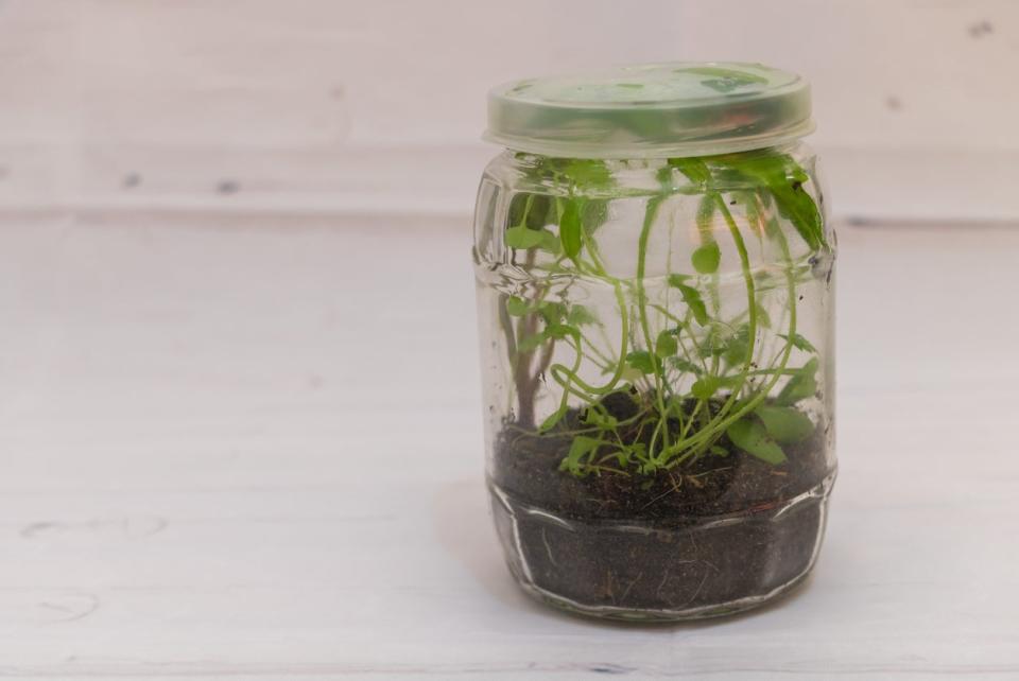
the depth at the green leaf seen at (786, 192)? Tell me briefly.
Measured from the camera, the green leaf seen at (786, 192) is 542 mm away.
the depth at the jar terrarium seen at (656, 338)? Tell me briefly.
Measured from the camera, the jar terrarium seen at (656, 338) is 545 mm away.
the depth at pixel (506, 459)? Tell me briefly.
Measured from the camera, pixel (506, 459) is 572 mm away.
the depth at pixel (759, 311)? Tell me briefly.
Measured from the camera, pixel (759, 311) is 551 mm away.
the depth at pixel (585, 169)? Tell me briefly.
Measured from the camera, pixel (585, 169) is 537 mm away.
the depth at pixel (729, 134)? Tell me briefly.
Measured from the camera, pixel (729, 134) is 525 mm away.
